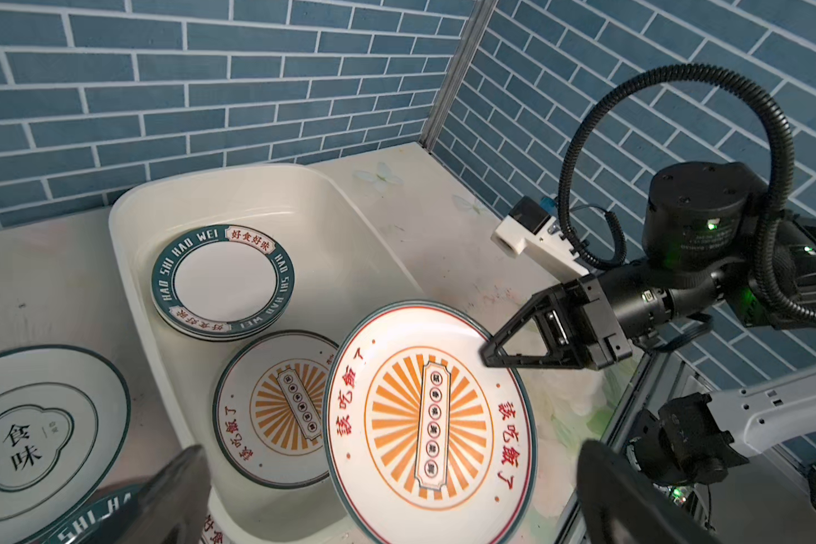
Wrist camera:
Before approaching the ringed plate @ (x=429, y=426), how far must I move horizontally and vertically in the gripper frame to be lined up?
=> 33 mm right / 163 mm down
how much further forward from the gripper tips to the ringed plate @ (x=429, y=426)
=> roughly 140 mm
